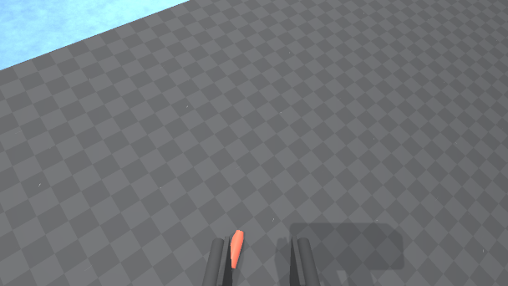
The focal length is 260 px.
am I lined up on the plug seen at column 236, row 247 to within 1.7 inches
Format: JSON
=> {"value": false}
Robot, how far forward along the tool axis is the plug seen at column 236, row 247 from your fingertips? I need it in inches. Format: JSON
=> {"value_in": 4.1}
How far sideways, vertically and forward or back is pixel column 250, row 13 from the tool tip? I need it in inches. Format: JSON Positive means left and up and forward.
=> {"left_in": 0.5, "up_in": 4.7, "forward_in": 13.3}
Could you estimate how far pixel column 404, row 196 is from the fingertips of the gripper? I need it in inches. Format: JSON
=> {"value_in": 9.5}
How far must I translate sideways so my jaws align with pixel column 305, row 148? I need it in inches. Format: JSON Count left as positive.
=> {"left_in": -2.0}
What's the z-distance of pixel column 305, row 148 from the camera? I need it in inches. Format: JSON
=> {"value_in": 11.5}
